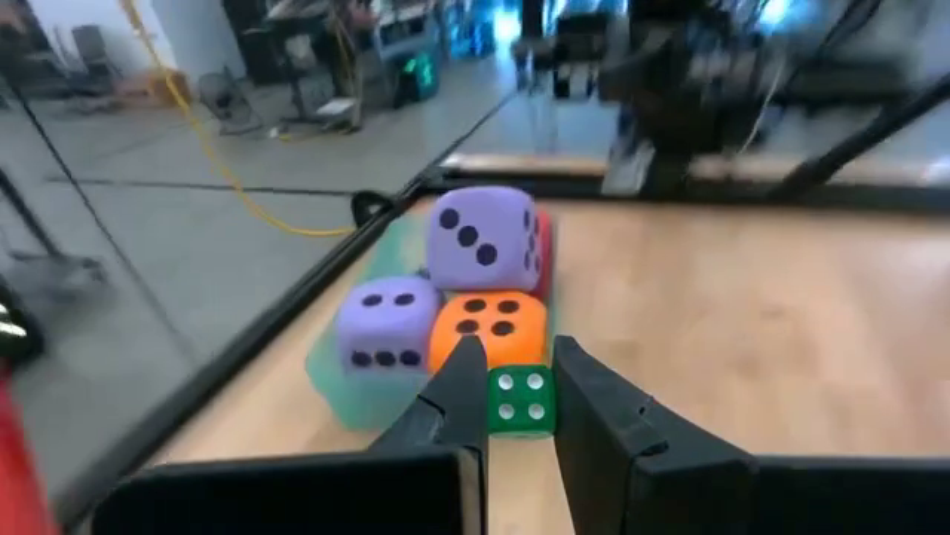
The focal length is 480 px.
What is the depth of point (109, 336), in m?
1.970
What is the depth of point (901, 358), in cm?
37.5
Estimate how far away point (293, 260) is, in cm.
233.7
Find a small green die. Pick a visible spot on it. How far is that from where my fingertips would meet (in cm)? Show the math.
Where the fingertips would meet: at (523, 356), depth ≈ 11.0 cm
Small green die: at (520, 401), depth ≈ 9.2 cm
Forward = object depth − fingertip depth = 9.2 − 11.0 = -1.8 cm
Right of the fingertips ≈ -0.2 cm
Down from the fingertips ≈ 0.6 cm
Straight-line distance = √(forward² + right² + down²) = √((-1.8)² + (-0.2)² + 0.6²) = 1.9 cm
